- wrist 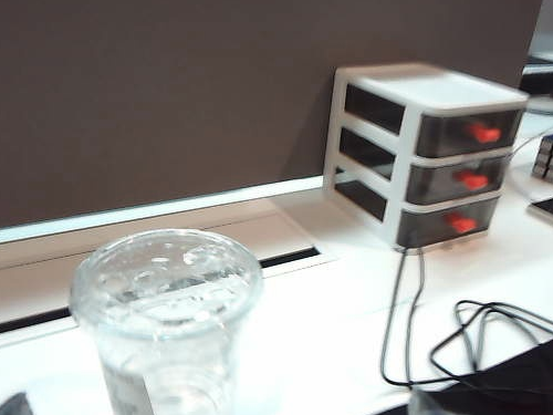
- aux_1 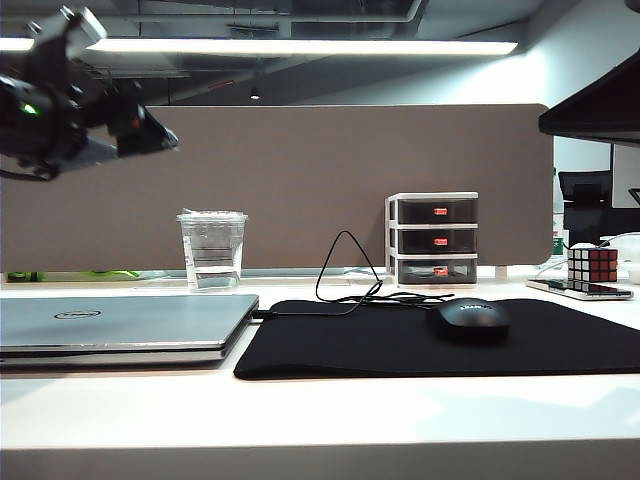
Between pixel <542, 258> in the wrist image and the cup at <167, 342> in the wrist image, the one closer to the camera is the cup at <167, 342> in the wrist image.
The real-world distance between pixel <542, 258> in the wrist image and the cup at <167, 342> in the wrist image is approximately 466mm.
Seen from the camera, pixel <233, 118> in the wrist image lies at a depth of 556mm.
